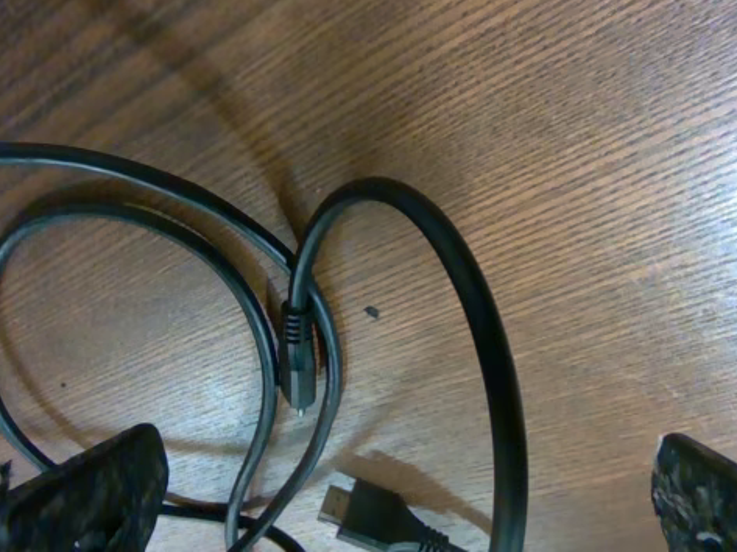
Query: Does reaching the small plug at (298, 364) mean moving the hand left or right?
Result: It's left for the small plug at (298, 364).
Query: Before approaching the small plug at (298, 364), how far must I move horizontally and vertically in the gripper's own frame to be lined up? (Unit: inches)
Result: The gripper should go 1.5 in left and 1.1 in down.
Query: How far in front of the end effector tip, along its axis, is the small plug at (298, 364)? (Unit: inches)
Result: About 2.7 in along the axis.
